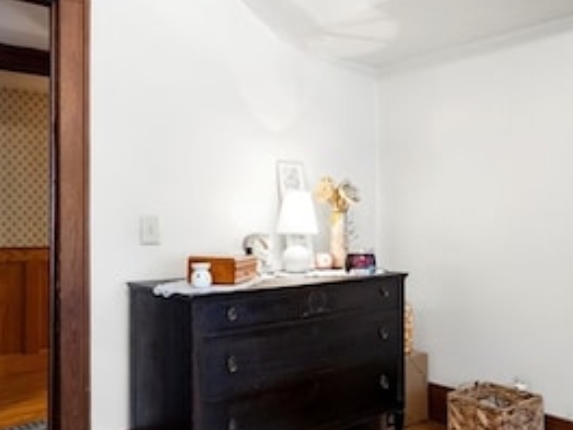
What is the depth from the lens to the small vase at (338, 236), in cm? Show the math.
Opposite edges: (338, 211), (338, 268)
Real span across the line of sight ≈ 30.3 cm
Apparent span = 268 - 211 = 57 px
Focal length ≈ 580 px
Depth = focal length · real span / apparent span = 580 · 30.3 / 57 = 308.3 cm
